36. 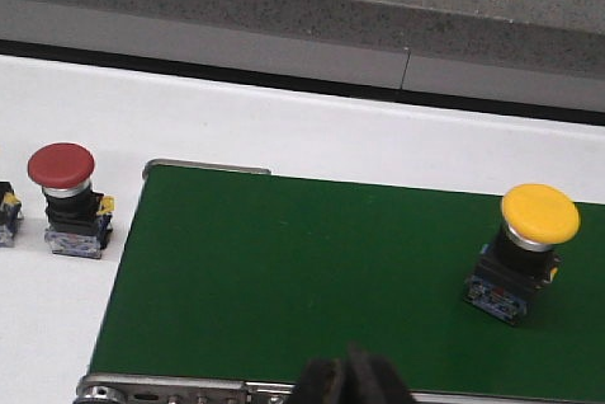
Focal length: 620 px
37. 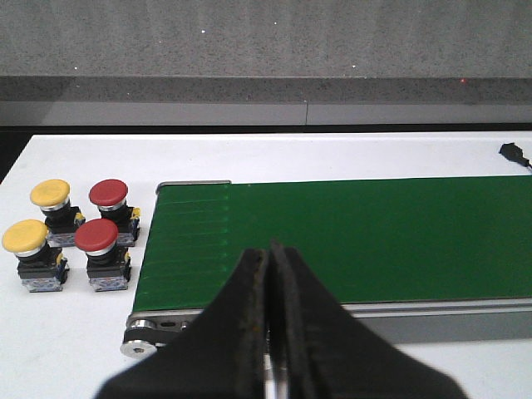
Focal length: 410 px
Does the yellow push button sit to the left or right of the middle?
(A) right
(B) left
B

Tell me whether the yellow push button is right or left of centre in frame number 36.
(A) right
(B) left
A

